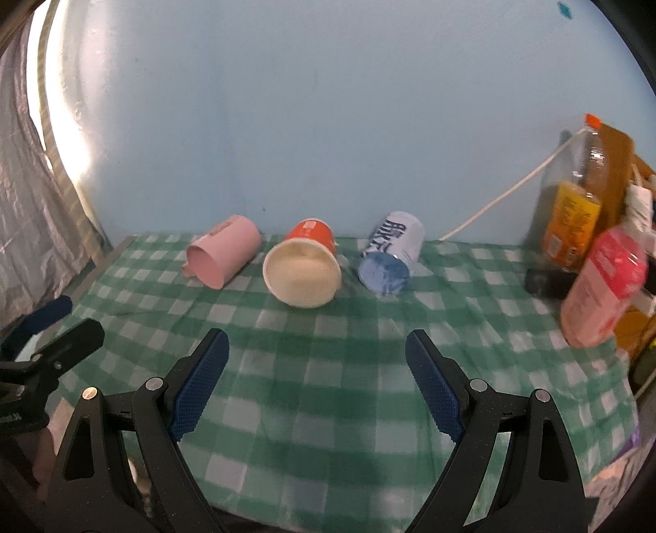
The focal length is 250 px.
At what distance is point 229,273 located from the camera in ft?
1.07

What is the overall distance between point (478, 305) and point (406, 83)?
0.30m

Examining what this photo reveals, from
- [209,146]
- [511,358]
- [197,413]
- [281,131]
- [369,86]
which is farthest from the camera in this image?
[209,146]

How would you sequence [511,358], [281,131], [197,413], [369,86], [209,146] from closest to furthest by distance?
[197,413]
[511,358]
[369,86]
[281,131]
[209,146]

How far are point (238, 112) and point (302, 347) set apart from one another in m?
0.34

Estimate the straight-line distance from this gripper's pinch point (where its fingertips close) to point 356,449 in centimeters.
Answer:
12.5

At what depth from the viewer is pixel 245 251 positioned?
1.142 ft

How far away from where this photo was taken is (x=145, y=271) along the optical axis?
0.39 meters

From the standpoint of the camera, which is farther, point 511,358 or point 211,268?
point 211,268

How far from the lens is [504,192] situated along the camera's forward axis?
0.31 meters

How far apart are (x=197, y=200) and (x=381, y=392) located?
1.442 ft

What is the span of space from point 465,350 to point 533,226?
0.967ft

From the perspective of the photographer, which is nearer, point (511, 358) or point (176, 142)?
point (511, 358)

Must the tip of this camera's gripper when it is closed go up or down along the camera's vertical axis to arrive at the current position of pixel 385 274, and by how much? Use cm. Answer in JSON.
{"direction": "up", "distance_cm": 2.7}

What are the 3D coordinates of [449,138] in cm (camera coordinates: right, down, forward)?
(18.4, -18.2, 29.0)

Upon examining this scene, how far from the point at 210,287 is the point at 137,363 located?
15.4 cm

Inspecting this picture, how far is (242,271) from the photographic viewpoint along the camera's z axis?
0.37m

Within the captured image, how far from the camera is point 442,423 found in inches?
2.65

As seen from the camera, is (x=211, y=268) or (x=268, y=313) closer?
(x=268, y=313)

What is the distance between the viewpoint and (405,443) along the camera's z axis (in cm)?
16.6

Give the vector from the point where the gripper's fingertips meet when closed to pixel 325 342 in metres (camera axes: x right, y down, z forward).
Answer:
(0.005, 0.044, 0.131)

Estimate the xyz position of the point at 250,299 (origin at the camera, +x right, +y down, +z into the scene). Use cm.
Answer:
(-9.0, 4.2, 32.0)

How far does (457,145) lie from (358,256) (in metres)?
0.23

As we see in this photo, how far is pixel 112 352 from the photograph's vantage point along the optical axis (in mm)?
247

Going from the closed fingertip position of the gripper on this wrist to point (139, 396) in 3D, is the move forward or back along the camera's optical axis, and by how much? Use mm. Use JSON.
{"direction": "back", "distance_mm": 70}

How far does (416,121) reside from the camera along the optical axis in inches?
11.35

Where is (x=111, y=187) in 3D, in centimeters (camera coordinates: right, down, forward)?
(-51.2, -19.5, 44.4)
